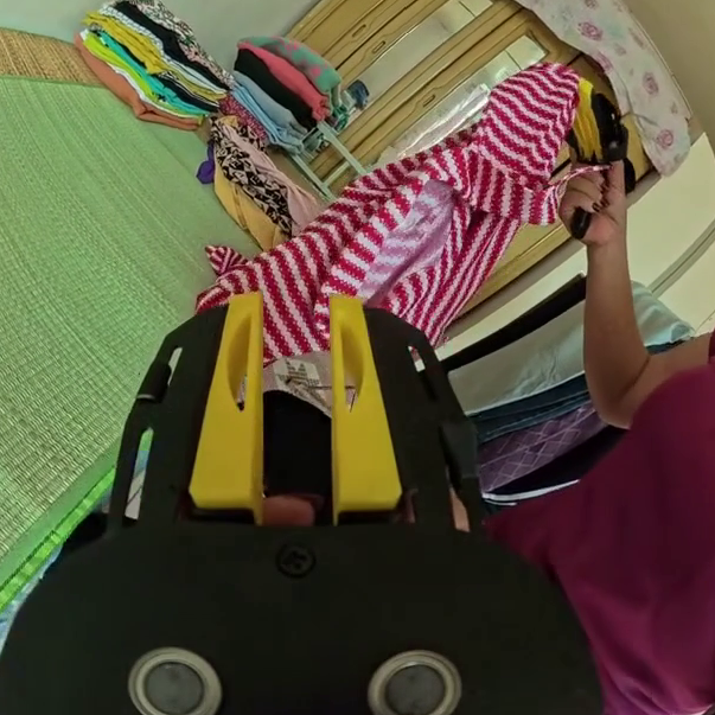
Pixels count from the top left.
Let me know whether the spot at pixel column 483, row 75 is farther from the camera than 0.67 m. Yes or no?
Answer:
yes
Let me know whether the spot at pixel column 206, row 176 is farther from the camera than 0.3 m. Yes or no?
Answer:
yes
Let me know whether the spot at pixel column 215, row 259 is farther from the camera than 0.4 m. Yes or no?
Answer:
yes
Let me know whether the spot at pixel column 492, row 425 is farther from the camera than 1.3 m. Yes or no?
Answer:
no
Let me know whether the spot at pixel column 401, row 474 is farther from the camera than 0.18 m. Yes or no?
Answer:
no
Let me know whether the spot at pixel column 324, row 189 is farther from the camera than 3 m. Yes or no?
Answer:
no
